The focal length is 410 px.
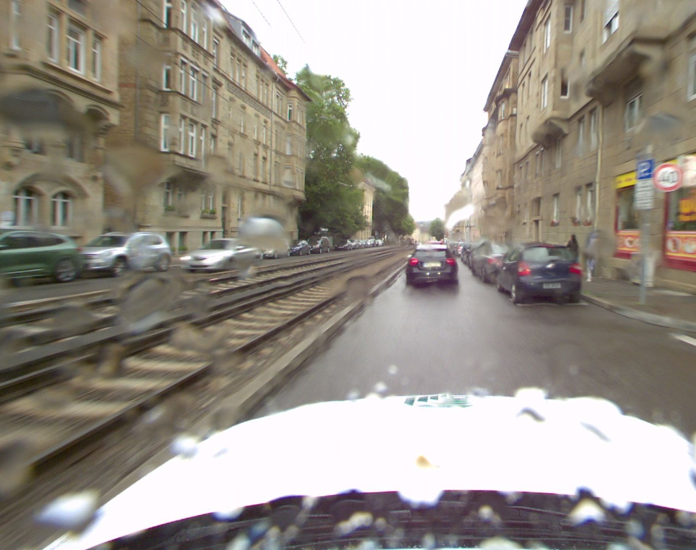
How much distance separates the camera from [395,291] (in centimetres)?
1278

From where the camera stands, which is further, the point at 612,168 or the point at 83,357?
the point at 612,168

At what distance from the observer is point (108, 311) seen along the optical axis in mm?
9734

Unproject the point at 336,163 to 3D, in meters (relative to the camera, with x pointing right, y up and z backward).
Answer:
(-1.18, 15.15, -56.72)

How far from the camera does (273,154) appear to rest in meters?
42.6

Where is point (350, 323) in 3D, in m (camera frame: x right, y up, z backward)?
(0.13, -0.87, -8.01)

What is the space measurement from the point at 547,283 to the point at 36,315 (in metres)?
9.93

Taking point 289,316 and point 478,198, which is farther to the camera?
point 478,198

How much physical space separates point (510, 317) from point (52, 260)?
13989 millimetres

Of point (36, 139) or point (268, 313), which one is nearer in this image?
point (268, 313)

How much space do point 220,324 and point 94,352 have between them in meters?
2.22

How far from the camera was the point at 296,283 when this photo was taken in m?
14.4

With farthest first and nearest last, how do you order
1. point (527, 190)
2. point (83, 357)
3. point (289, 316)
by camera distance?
1. point (527, 190)
2. point (289, 316)
3. point (83, 357)

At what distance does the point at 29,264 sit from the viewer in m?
14.1

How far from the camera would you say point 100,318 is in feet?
29.6

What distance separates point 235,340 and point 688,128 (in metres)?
11.8

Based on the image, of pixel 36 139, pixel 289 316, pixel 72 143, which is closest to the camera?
pixel 289 316

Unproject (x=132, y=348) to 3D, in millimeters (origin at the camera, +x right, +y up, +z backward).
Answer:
(-2761, -929, -6339)

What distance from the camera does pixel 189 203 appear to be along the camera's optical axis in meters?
29.8

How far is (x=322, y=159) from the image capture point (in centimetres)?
5920

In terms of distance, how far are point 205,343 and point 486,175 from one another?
156 feet

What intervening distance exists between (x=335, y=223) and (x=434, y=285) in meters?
40.6

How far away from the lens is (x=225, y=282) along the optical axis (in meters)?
15.1
